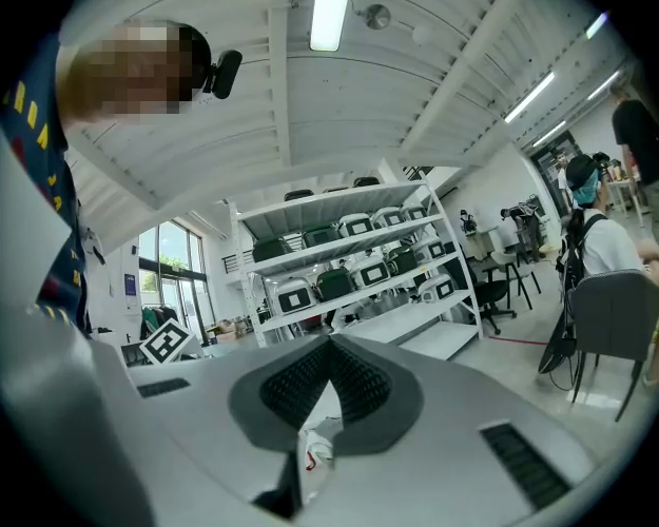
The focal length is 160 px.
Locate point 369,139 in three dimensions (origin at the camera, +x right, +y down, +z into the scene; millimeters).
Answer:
(604, -1867, 1992)

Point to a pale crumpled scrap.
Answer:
[315,454]

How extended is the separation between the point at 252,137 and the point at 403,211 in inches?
75.02

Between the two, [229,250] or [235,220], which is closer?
[235,220]

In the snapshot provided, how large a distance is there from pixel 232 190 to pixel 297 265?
4.516ft

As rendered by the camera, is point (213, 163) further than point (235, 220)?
Yes

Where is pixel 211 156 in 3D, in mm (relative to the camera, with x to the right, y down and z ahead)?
(-1419, -1267, 1422)

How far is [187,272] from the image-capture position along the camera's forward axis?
5.20 meters

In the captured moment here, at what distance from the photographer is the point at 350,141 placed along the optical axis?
6.431 feet

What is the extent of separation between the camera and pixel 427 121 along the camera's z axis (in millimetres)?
1578

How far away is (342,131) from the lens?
1738mm

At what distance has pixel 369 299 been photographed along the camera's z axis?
8.513 ft

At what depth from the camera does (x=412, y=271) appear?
1261 millimetres

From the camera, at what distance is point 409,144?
81.63 inches

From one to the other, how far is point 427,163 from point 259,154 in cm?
300.9

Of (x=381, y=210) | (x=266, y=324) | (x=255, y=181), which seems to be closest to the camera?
(x=266, y=324)

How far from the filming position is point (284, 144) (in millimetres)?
1526

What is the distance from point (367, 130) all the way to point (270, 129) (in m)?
1.31
